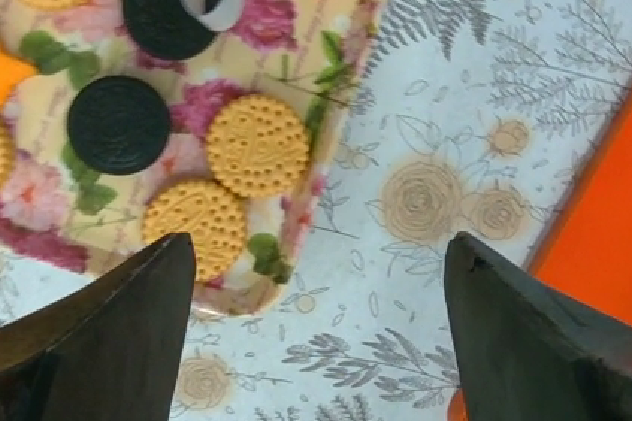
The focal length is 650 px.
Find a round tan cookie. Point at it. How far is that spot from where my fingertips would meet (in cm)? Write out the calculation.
Where the fingertips would meet: pixel (316, 248), depth ≈ 14.9 cm
Round tan cookie: pixel (259, 139), depth ≈ 30.0 cm
Forward = object depth − fingertip depth = 30.0 − 14.9 = 15.1 cm
Right of the fingertips ≈ -2.7 cm
Down from the fingertips ≈ -3.2 cm
Straight-line distance = √(forward² + right² + down²) = √(15.1² + (-2.7)² + (-3.2)²) = 15.7 cm
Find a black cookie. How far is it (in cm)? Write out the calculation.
Position in the image: (117, 115)
Edges: (66, 125), (171, 125)
Size in the image = 171 − 66 = 105 px
Actual size ≈ 4.6 cm
Depth = focal length × actual size ÷ size in the image = 650 × 4.6 ÷ 105 = 28.5 cm
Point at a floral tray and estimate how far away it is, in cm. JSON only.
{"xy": [64, 212], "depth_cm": 30.1}
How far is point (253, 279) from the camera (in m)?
0.315
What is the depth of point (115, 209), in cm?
30.4
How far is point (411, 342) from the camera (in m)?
0.332
